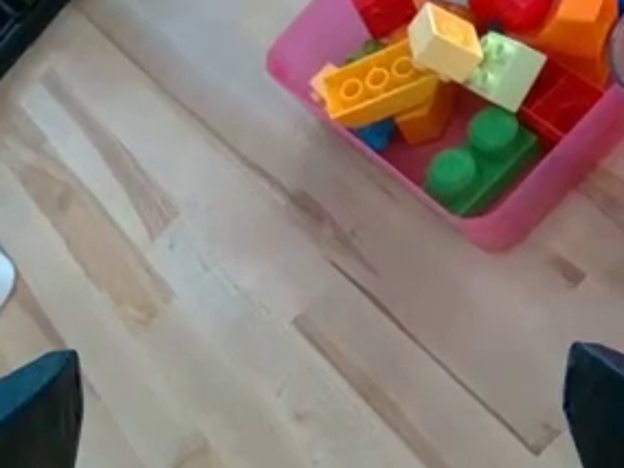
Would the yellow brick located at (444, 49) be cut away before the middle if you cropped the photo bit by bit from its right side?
yes

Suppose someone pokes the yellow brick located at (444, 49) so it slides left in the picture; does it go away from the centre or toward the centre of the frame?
toward the centre

